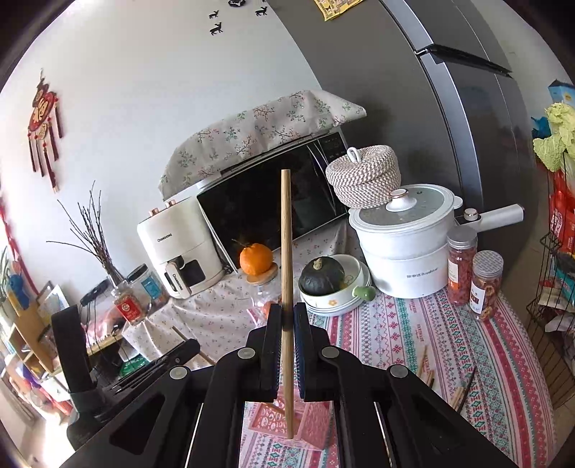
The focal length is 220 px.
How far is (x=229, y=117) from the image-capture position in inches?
18.89

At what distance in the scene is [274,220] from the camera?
0.61 metres

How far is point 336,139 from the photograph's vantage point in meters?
0.57

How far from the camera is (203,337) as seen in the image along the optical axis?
0.70 m

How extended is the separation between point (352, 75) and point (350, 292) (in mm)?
702

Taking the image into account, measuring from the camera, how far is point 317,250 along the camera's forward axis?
2.306 feet

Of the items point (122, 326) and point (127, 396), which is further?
point (122, 326)

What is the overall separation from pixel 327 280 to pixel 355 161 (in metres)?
0.27

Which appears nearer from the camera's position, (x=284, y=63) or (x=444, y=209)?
(x=444, y=209)

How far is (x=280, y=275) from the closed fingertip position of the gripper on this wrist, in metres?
0.40

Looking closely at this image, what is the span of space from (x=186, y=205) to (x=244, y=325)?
0.44 meters

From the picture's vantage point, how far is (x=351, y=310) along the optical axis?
458 millimetres

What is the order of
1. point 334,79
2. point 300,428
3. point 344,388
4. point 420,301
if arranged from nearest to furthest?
point 344,388 → point 300,428 → point 420,301 → point 334,79

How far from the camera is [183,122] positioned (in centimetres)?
72.2

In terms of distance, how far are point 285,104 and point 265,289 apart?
482 millimetres

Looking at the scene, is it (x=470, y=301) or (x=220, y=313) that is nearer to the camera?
(x=470, y=301)

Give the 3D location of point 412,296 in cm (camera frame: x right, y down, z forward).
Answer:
(25.0, 8.8, 39.4)

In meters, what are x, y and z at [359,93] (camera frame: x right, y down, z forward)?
(0.241, -0.547, 0.589)

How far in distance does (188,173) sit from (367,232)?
0.42 meters

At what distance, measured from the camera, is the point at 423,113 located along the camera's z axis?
1.371ft

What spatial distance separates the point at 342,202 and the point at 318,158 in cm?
17.8

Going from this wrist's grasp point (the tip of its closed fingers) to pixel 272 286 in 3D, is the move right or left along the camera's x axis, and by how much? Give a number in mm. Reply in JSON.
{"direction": "left", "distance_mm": 39}

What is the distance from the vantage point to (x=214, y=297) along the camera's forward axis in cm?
67.4

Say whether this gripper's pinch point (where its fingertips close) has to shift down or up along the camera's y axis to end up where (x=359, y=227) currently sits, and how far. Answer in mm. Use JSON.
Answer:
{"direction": "up", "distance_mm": 84}

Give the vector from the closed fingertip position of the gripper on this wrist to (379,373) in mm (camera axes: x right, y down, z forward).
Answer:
(32, 7, -61)

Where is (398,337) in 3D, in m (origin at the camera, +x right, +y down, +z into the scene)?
(0.200, 0.155, 0.351)

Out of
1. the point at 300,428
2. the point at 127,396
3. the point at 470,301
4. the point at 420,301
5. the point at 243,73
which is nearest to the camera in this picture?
the point at 127,396
